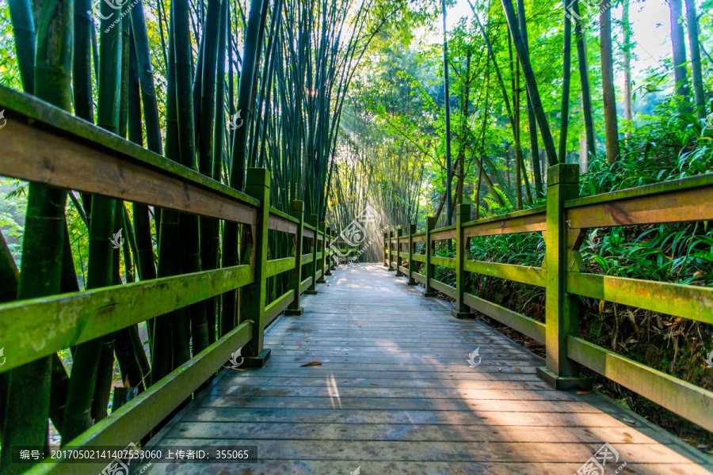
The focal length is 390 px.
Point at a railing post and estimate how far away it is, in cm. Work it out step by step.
Position in the image: (558, 283)
Edges: (559, 164), (561, 389)
Apparent size = sqrt((561 - 559)**2 + (389 - 164)**2) = 225 px
True size ~ 111.8 cm
Depth = focal length * true size / apparent size = 390 * 111.8 / 225 = 193.8 cm
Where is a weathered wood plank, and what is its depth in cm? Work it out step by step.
Position in the image: (508, 317)
Edges: (463, 296), (544, 335)
Apparent size = sqrt((544 - 463)**2 + (335 - 296)**2) = 90 px
True size ~ 55.6 cm
Depth = focal length * true size / apparent size = 390 * 55.6 / 90 = 240.9 cm
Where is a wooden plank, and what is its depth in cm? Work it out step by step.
Position in the image: (446, 450)
Edges: (161, 446), (688, 461)
Apparent size = sqrt((688 - 161)**2 + (461 - 446)**2) = 527 px
True size ~ 194.8 cm
Depth = focal length * true size / apparent size = 390 * 194.8 / 527 = 144.2 cm
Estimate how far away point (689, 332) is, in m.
1.70
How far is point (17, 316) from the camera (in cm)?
91.9
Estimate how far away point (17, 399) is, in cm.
116.3
